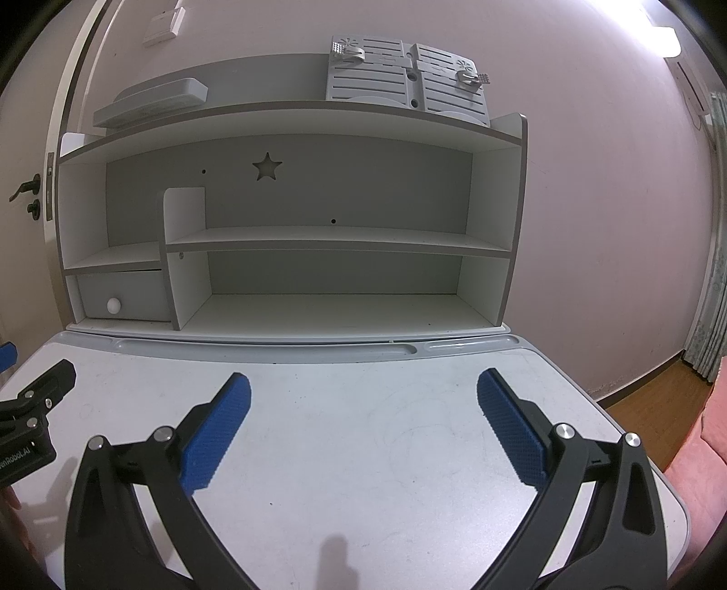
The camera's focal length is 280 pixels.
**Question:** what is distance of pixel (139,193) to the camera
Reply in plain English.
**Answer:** Roughly 388 mm.

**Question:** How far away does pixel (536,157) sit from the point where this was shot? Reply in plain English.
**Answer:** I'd say 480 mm.

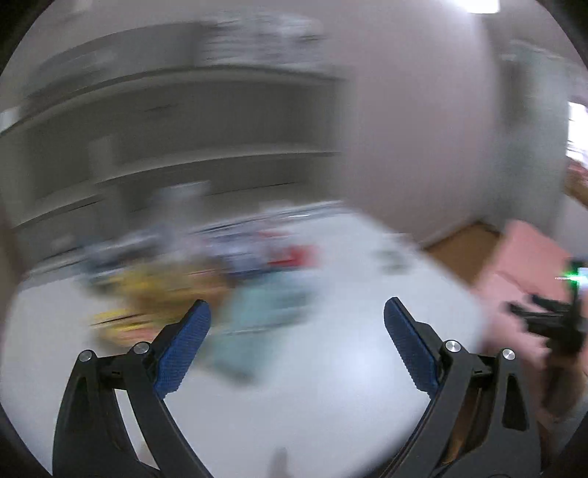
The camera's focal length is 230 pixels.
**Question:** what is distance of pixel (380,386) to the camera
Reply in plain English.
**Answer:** Roughly 173 mm.

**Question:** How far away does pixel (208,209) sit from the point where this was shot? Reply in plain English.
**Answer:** I'd say 480 mm.

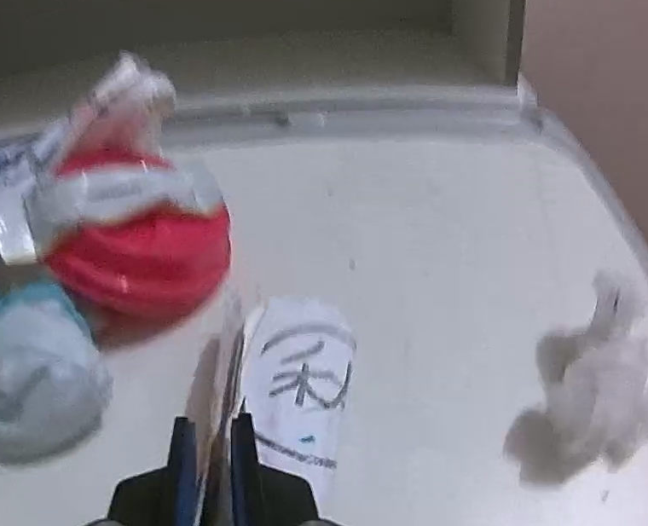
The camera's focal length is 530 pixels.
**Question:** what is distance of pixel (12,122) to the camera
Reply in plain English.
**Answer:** Roughly 373 mm.

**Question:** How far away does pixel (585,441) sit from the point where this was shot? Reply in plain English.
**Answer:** I'd say 150 mm.

